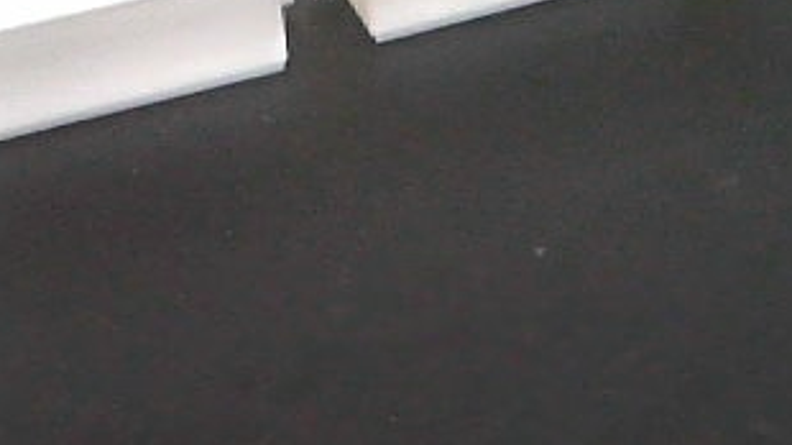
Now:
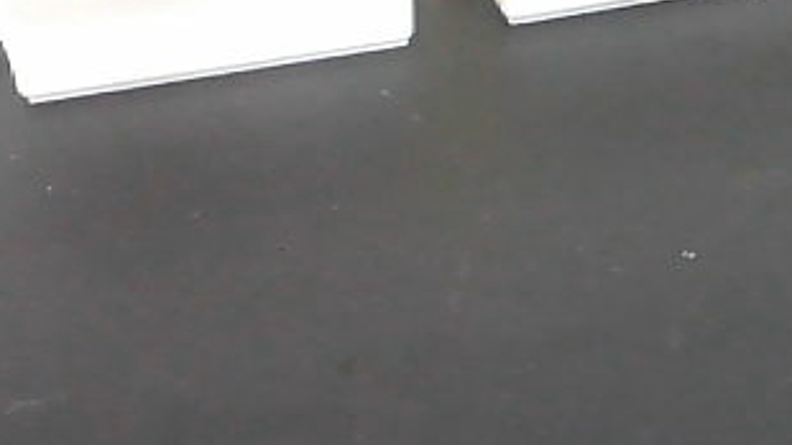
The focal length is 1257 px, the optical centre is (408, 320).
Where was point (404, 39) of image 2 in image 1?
[280, 65]
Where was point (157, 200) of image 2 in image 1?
[65, 240]
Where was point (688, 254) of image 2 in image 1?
[537, 250]
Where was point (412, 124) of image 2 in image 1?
[291, 147]
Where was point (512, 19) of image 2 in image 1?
[377, 37]
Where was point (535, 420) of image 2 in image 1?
[409, 414]
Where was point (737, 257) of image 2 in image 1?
[579, 250]
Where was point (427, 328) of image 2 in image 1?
[314, 339]
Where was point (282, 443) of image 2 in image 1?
out of view
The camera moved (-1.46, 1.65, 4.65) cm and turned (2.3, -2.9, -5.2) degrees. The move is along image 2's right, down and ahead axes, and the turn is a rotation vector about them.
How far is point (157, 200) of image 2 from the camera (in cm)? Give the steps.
Match in image 1: (65, 240)
Lens distortion: small
Corrected for the turn = (65, 240) rotated by (-2.3, 2.9, 5.2) degrees = (139, 264)
Parallax in y = 264 - 200 = 64 px
Pixels from centre = 264 - 320 = -56 px
Depth = (focal length * move down - pixels from centre * move ahead) / parallax = (1257 * 1.65 - (-56) * 4.65) / 64 = (2074.05 - (-260.4)) / 64 = 2334.45 / 64 = 36.5 cm
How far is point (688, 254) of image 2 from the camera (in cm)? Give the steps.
Match in image 1: (537, 250)
Lens distortion: small
Corrected for the turn = (537, 250) rotated by (-2.3, 2.9, 5.2) degrees = (605, 315)
Parallax in x = 605 - 688 = -83 px
Pixels from centre = 605 - 408 = 197 px
Depth = (focal length * move right - pixels from centre * move ahead) / parallax = (1257 * (-1.46) - 197 * 4.65) / (-83) = (-1835.22 - 916.05) / (-83) = -2751.27 / (-83) = 33.1 cm
